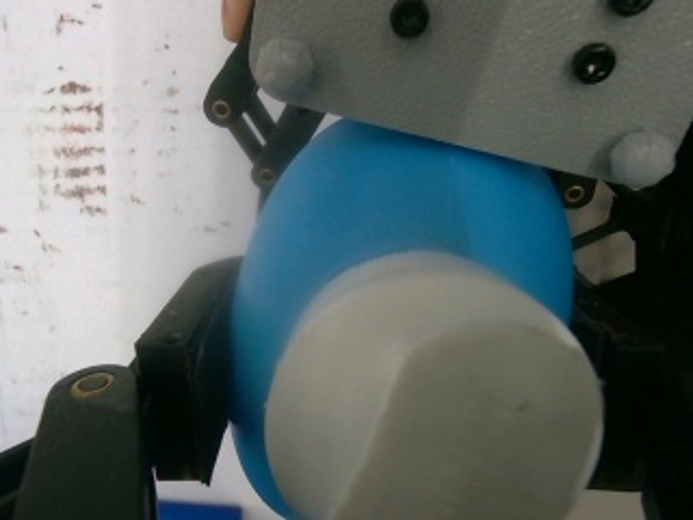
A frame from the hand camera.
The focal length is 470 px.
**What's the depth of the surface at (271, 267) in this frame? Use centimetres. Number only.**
7.7

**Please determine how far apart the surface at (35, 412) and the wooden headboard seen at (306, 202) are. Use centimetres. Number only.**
Not visible.

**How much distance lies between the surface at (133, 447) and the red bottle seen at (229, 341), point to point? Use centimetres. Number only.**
Red bottle not found.

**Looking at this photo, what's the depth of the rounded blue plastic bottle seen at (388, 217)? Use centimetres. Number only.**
7.2

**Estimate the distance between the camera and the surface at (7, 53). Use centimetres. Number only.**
23.3

